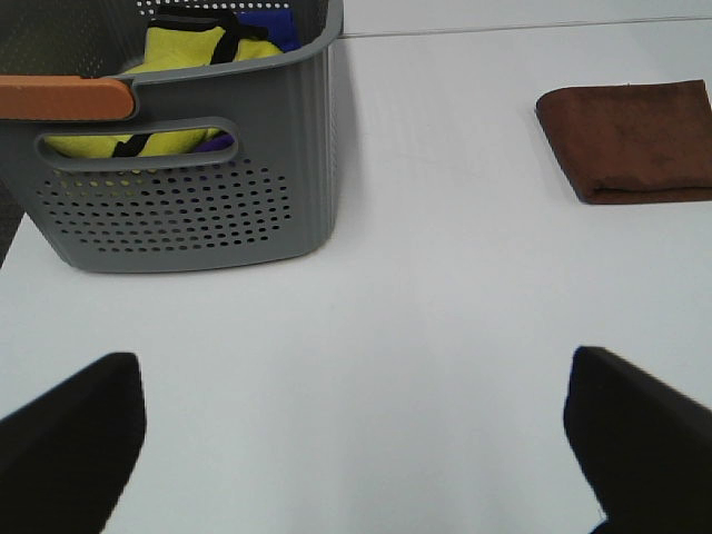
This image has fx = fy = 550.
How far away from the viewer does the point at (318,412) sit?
From the lens, the point at (318,412) is about 362 mm away.
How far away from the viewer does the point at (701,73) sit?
From the lens, the point at (701,73) is about 585 mm away.
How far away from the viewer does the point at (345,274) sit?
From the lens, the point at (345,274) is about 431 mm away.
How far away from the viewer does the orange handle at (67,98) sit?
From the lens, the orange handle at (67,98) is about 289 mm away.
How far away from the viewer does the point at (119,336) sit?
From the lens, the point at (119,336) is about 402 mm away.
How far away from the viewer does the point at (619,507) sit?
From the lens, the point at (619,507) is about 102 mm away.
